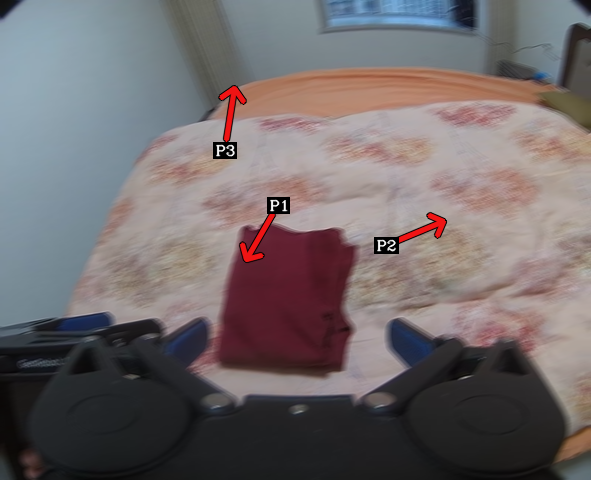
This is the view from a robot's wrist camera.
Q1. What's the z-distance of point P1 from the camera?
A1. 0.504 meters

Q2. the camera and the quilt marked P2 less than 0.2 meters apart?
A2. No

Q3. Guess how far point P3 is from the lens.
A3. 2.389 meters

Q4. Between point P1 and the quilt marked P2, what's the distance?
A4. 0.393 meters

